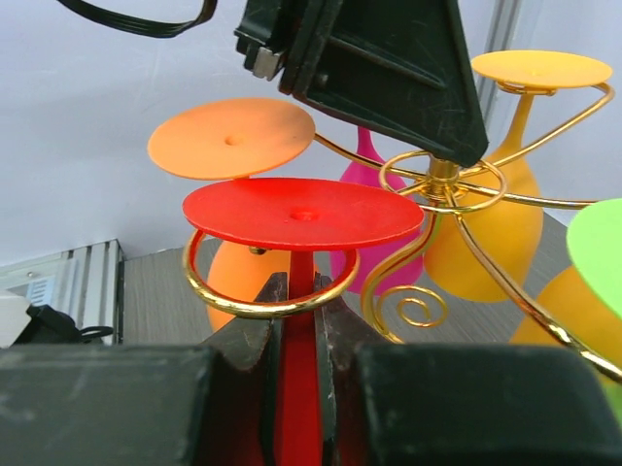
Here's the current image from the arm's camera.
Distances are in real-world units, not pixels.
Based on this photo, what's the distance between the spot at (125, 305) and the spot at (34, 323)? Answer: My estimate is 21.4 cm.
Could you estimate how far the spot at (139, 51) is from the camera? Answer: Close to 51.5 cm.
How far is the spot at (89, 60) from where the picture was taken? Answer: About 50.5 cm from the camera.
How far is the spot at (89, 60) away from the spot at (256, 319)? Answer: My estimate is 55.6 cm.
How far do you reckon the spot at (139, 51) is from the spot at (120, 65)? Answer: roughly 3.3 cm
